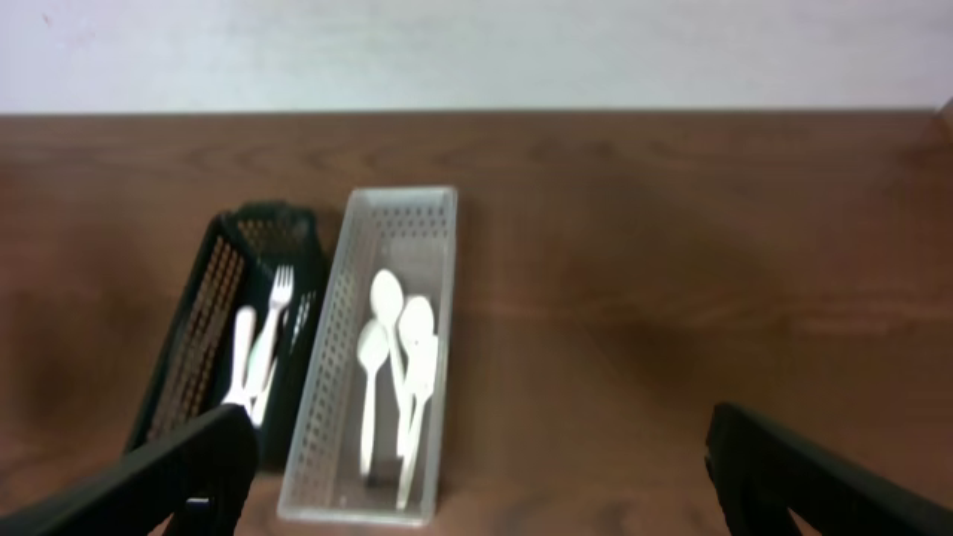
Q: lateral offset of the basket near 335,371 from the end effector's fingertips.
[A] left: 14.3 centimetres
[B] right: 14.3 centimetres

A

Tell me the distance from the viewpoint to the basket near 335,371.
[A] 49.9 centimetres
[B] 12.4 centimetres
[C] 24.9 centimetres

A

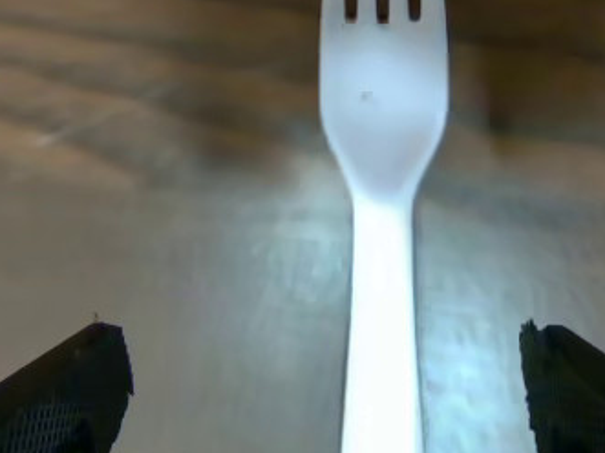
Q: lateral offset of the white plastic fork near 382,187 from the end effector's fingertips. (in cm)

Right: 1.4 centimetres

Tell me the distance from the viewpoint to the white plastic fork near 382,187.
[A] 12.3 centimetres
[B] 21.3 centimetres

A

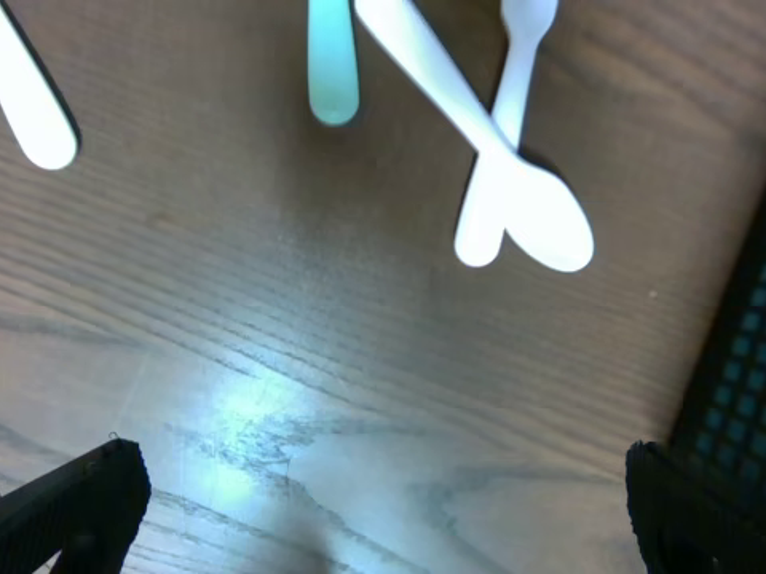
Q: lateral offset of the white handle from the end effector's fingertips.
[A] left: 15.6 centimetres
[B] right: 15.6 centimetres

A

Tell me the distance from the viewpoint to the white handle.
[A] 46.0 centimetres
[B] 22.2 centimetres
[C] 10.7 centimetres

B

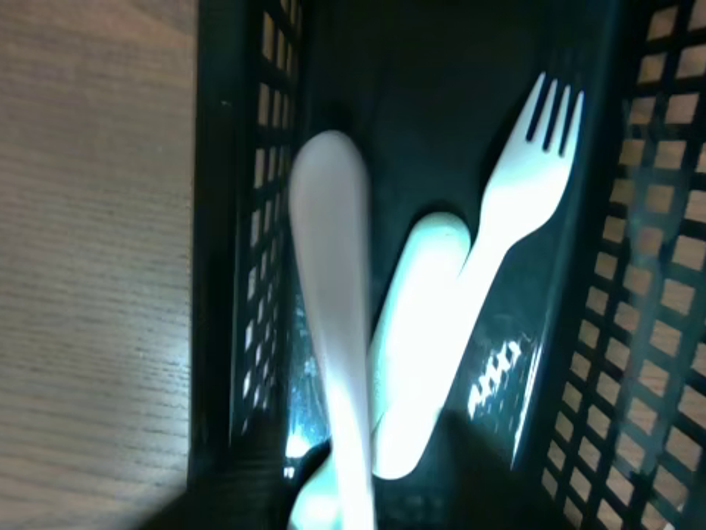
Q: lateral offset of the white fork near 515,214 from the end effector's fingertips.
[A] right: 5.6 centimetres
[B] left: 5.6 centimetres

A

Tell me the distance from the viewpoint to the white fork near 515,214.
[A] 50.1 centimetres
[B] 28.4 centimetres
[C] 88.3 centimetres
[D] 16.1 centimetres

D

